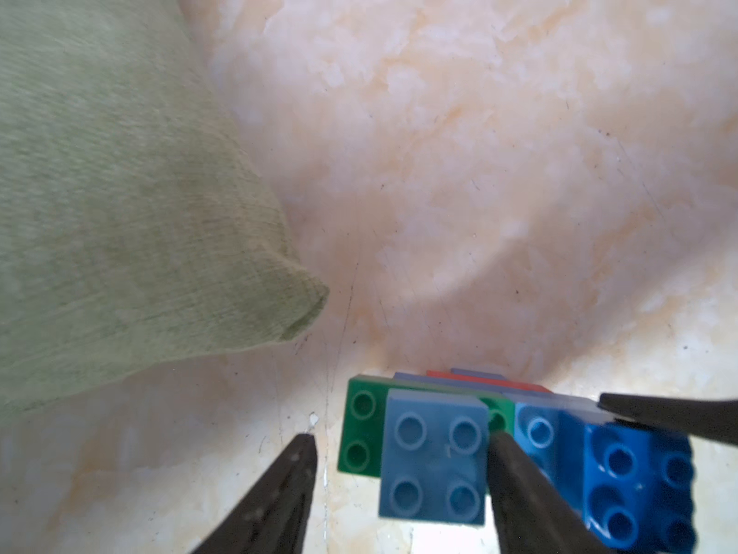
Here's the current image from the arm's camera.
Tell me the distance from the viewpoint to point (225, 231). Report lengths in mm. 105 mm
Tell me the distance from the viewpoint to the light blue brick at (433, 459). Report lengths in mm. 90 mm
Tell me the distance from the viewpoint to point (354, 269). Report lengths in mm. 205 mm
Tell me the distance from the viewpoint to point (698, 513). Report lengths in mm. 158 mm
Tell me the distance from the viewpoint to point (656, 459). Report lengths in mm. 92 mm
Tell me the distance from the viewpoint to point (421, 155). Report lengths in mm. 206 mm
